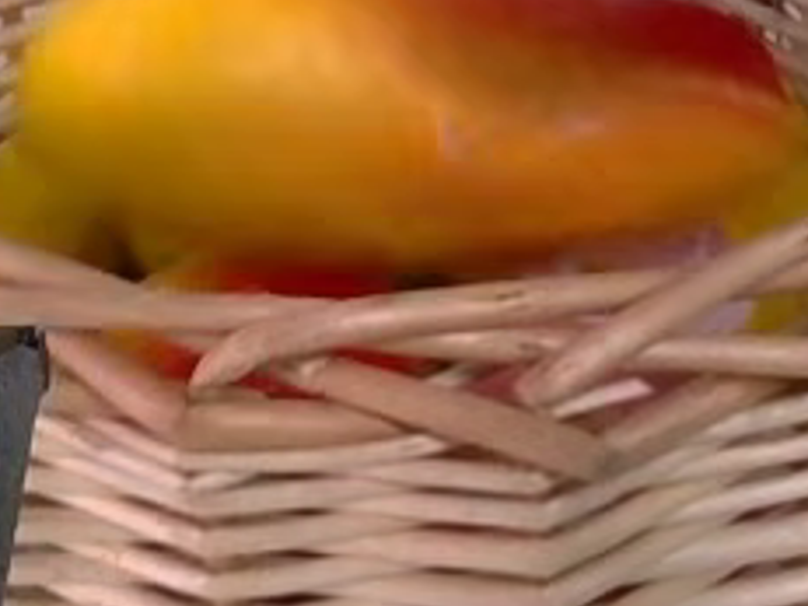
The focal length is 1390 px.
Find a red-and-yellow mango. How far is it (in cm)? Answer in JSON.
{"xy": [383, 103], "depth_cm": 20.0}
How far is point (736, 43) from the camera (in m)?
0.21
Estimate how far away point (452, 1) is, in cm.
20.6
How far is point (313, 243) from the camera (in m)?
0.21
